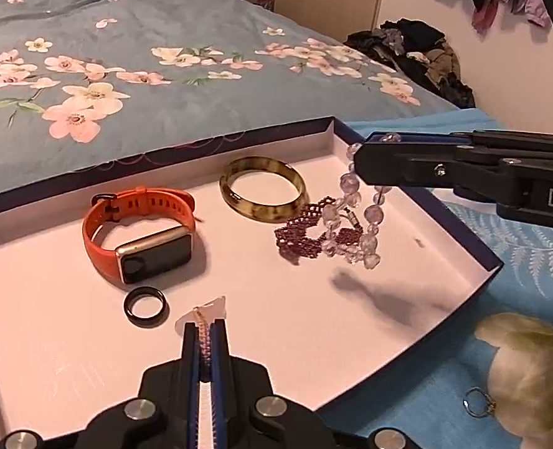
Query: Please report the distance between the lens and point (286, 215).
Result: Its depth is about 10.1in.
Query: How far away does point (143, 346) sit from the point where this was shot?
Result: Looks like 6.8in.
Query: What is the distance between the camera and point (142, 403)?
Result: The depth is 3.0in.
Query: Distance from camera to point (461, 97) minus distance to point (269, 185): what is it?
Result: Estimated 46.5in.
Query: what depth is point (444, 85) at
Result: 57.5in from the camera.
